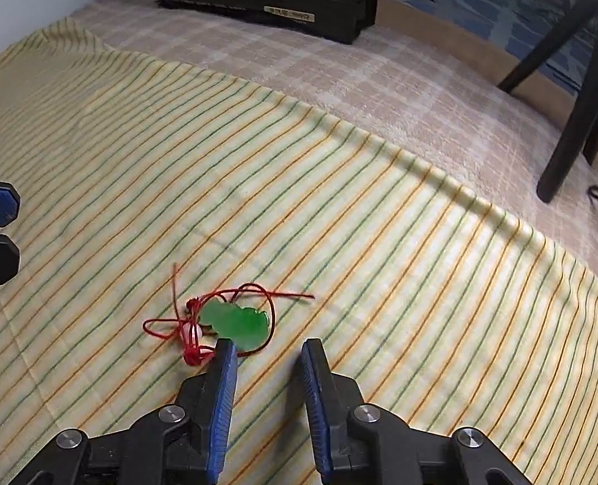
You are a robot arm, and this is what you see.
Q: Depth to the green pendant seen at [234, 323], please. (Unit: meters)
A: ~0.125 meters
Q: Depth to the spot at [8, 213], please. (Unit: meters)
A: ~0.098 meters
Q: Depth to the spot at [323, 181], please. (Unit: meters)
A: ~0.164 meters
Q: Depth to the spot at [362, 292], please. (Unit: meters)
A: ~0.136 meters
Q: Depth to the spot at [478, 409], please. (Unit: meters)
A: ~0.113 meters
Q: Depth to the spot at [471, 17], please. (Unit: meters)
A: ~0.377 meters
